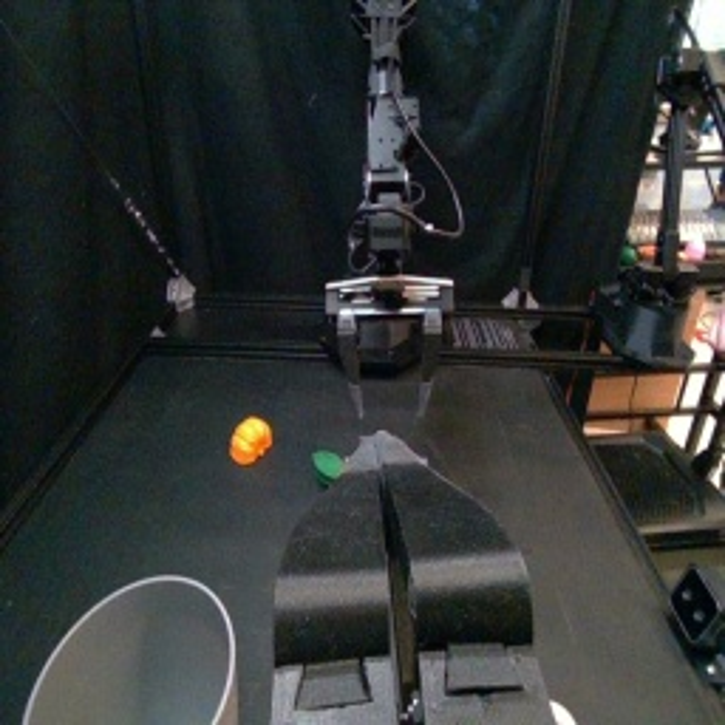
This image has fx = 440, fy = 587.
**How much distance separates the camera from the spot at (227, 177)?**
103.2 centimetres

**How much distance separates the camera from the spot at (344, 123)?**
97.7 centimetres

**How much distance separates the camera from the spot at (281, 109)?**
99.6 centimetres

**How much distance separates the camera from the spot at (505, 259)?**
106.8 centimetres

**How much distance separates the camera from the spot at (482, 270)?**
108.5 centimetres

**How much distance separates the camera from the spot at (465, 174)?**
100.6 centimetres

